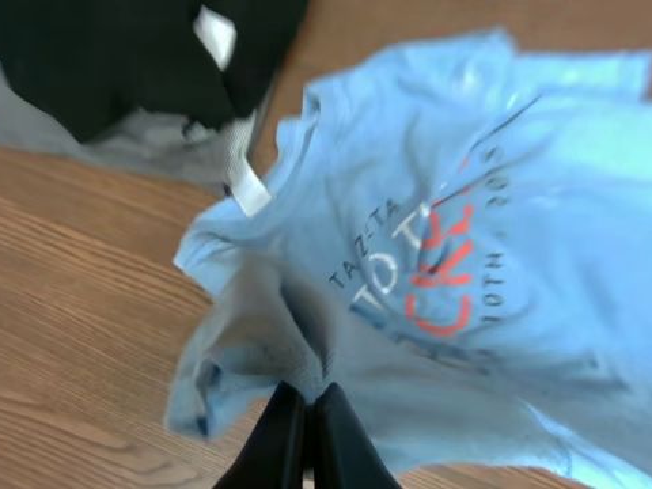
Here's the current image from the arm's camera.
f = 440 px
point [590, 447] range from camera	32.3 centimetres
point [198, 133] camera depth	33.8 centimetres
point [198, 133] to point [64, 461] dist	32.3 centimetres
